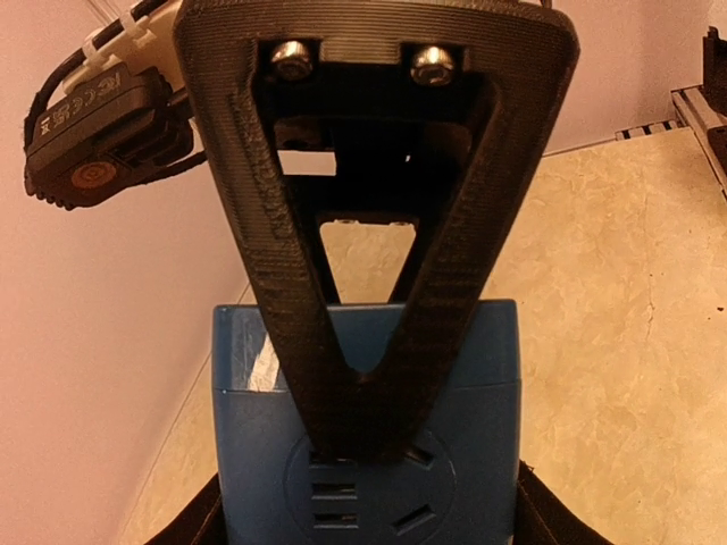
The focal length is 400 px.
Looking through the camera, the surface at 550,288 is about 0.336m away.
Along the camera's viewing axis, the surface at 107,72 is 0.088m out.
For the surface at 160,130 versus the surface at 651,153, closer to the camera is the surface at 160,130.
